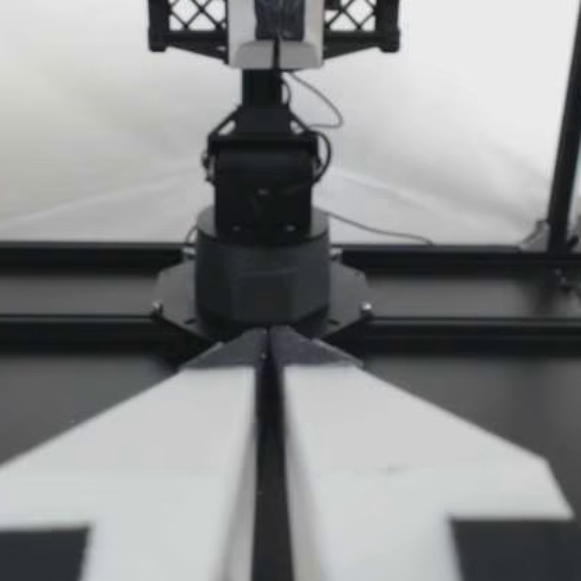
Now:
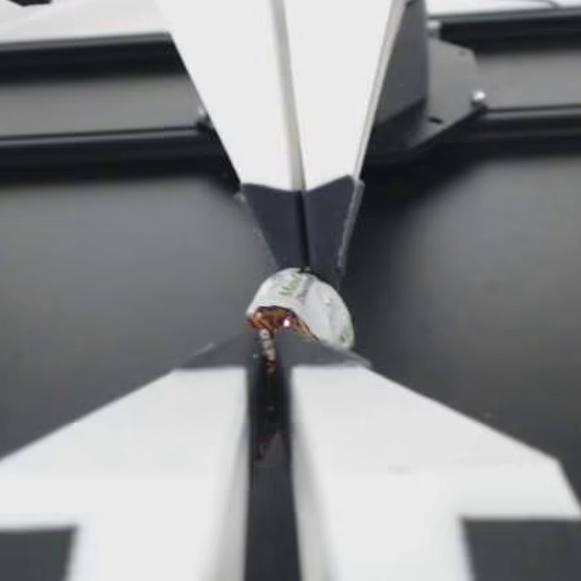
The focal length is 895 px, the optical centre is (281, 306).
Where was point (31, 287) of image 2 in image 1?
[16, 430]
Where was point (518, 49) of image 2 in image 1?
[401, 274]
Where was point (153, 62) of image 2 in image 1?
[114, 264]
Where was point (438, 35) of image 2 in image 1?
[339, 259]
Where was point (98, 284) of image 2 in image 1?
[70, 430]
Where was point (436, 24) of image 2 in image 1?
[337, 251]
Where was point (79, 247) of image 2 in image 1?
[54, 402]
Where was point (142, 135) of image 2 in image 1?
[107, 320]
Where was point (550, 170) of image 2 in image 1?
[417, 364]
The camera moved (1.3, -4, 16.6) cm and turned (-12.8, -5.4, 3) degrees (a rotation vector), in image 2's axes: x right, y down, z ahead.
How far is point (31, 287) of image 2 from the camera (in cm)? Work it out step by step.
Same point in image 1: (16, 430)
Lens distortion: small
With the camera's turn undone = (16, 430) rotated by (12.8, 5.4, -3) degrees = (109, 240)
Shift in x = 109 − 31 = 78 px
Pixels from centre = 109 − 281 = -172 px
Depth = (focal length × move right − pixels from centre × move ahead) / shift = (895 × 1.3 − (-172) × 16.6) / 78 = (1163.5 − (-2855.2)) / 78 = 4018.7 / 78 = 51.5 cm
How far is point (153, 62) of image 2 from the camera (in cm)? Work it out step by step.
Same point in image 1: (114, 264)
Lens distortion: small
With the camera's turn undone = (114, 264) rotated by (12.8, 5.4, -3) degrees = (189, 67)
Shift in x = 189 − 153 = 36 px
Pixels from centre = 189 − 281 = -92 px
Depth = (focal length × move right − pixels from centre × move ahead) / shift = (895 × 1.3 − (-92) × 16.6) / 36 = (1163.5 − (-1527.2)) / 36 = 2690.7 / 36 = 74.7 cm
